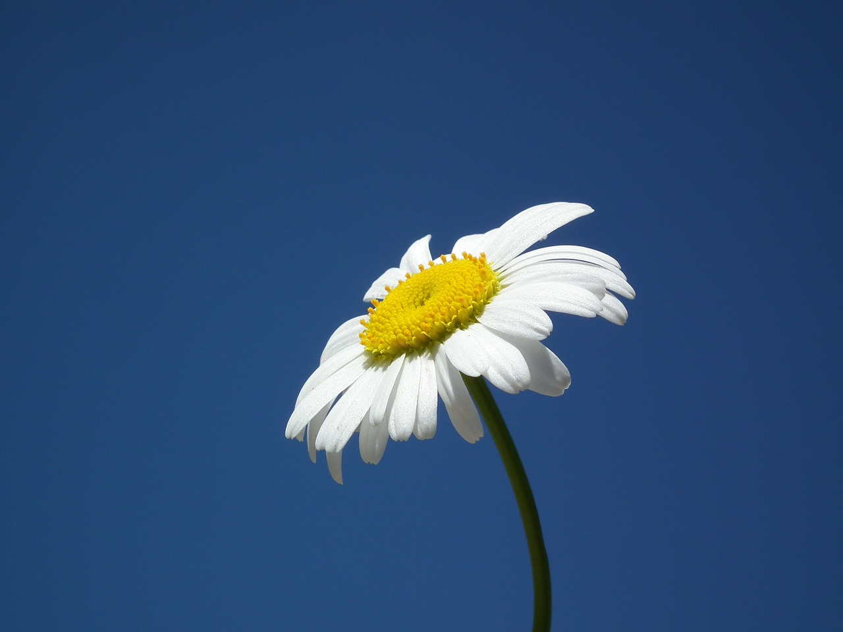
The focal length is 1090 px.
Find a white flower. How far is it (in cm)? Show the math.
Position in the image: (453, 334)
Endpoints: (288, 437), (595, 250)
Span in pixels = √((595 - 288)² + (437 - 250)²) = 359 px
True span ≈ 3.7 cm
Distance from the camera = focal length × true span / span in pixels = 1090 × 3.7 / 359 = 11.2 cm
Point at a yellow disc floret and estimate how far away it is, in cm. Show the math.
Position in the image: (429, 305)
Endpoints: (361, 343), (491, 270)
Span in pixels = √((491 - 361)² + (343 - 270)²) = 149 px
True span ≈ 1.6 cm
Distance from the camera = focal length × true span / span in pixels = 1090 × 1.6 / 149 = 11.7 cm
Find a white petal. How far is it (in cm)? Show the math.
Position in the image: (571, 276)
Endpoints: (502, 274), (631, 286)
Span in pixels = √((631 - 502)² + (286 - 274)²) = 130 px
True span ≈ 1.3 cm
Distance from the camera = focal length × true span / span in pixels = 1090 × 1.3 / 130 = 10.9 cm
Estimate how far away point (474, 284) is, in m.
0.115
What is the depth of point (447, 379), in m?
0.106
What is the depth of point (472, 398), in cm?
10.9
